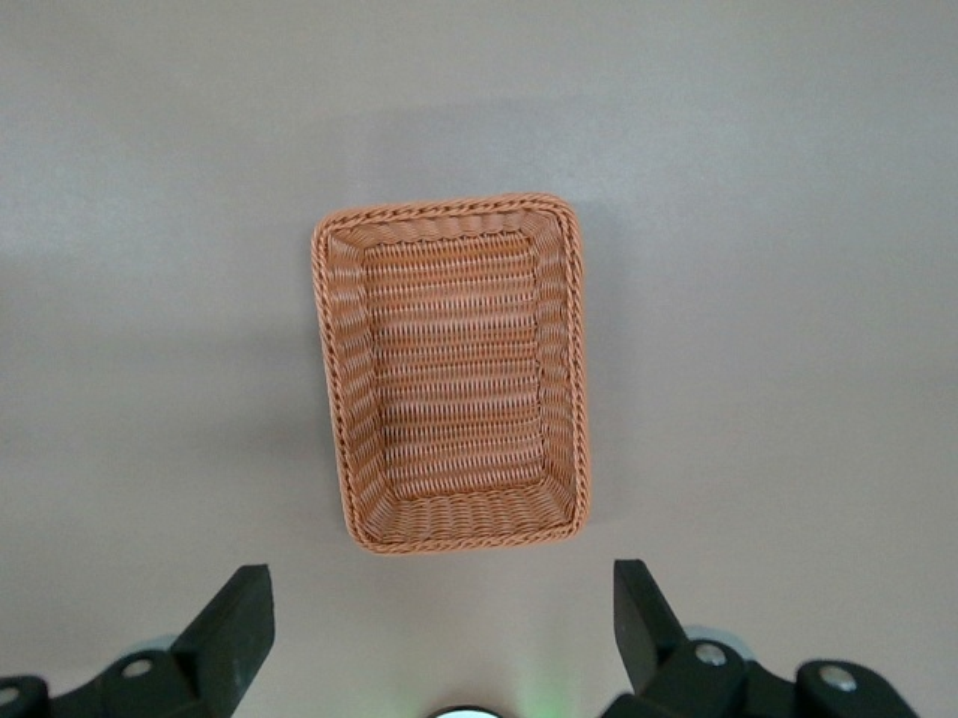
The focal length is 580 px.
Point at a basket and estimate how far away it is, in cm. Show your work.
Location: (451, 299)
Edges: (442, 203), (469, 547)
Size in the image = √((469 − 442)² + (547 − 203)²) = 345 px
Physical size ≈ 33.3 cm
Depth = focal length × physical size / size in the image = 580 × 33.3 / 345 = 56.0 cm
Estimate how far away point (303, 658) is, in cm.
68.0
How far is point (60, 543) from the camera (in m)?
0.65
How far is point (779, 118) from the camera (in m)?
0.56
